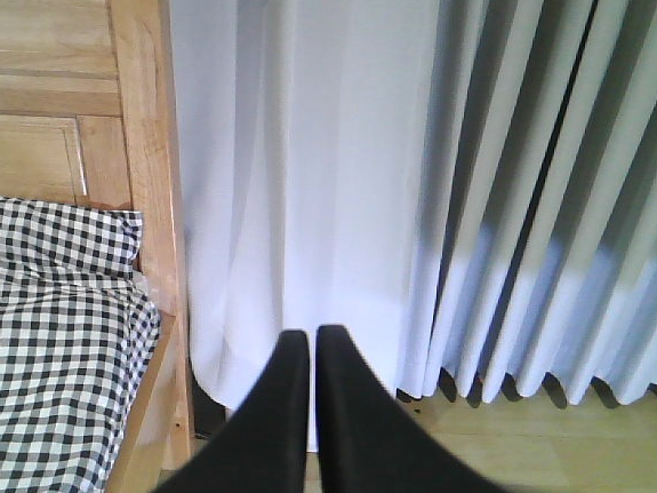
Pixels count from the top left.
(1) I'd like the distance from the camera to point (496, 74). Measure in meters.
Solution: 0.974
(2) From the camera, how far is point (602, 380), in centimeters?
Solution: 150.7
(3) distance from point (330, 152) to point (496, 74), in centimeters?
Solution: 31.7
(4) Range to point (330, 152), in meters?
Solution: 0.935
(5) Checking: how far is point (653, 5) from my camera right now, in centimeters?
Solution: 94.7
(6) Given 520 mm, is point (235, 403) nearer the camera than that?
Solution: No
